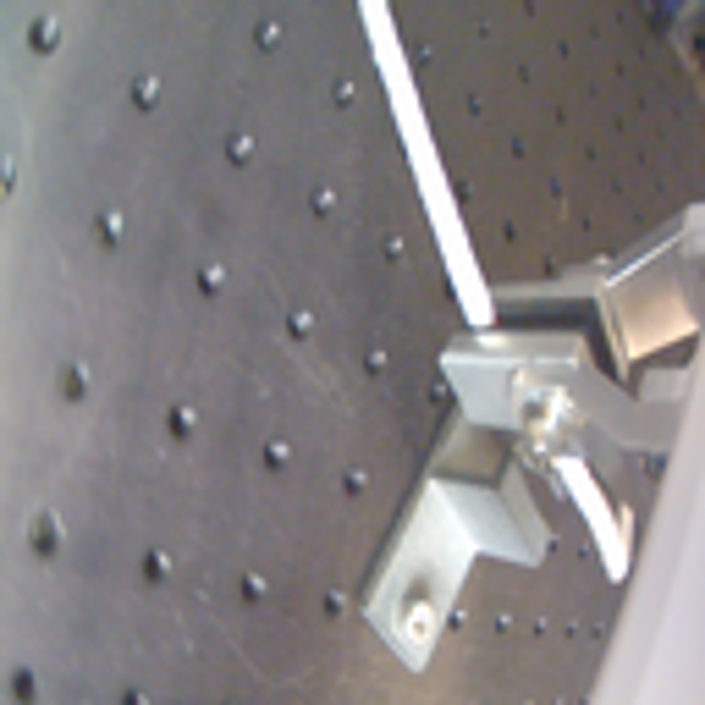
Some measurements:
Q1. At what distance from the camera does point (x=239, y=487) appear?
A. 9.2 centimeters
B. 6.3 centimeters
C. 13.3 centimeters
D. 19.4 centimeters
A1. C.

Q2. At what distance from the camera does point (x=278, y=481) appear?
A. 13.9 centimeters
B. 26.6 centimeters
A2. A.

Q3. At what distance from the camera does point (x=520, y=658) appear?
A. 19.9 centimeters
B. 12.0 centimeters
A3. A.

Q4. At what distance from the camera does point (x=316, y=448) appear?
A. 14.6 centimeters
B. 7.7 centimeters
A4. A.

Q5. At what distance from the camera does point (x=35, y=669) appear?
A. 10.3 centimeters
B. 6.0 centimeters
A5. A.

Q6. At what distance from the camera does point (x=421, y=41) appear?
A. 17.1 centimeters
B. 32.2 centimeters
A6. A.

Q7. What's the z-distance of point (x=492, y=492) from the camera?
A. 14.8 centimeters
B. 7.9 centimeters
A7. A.

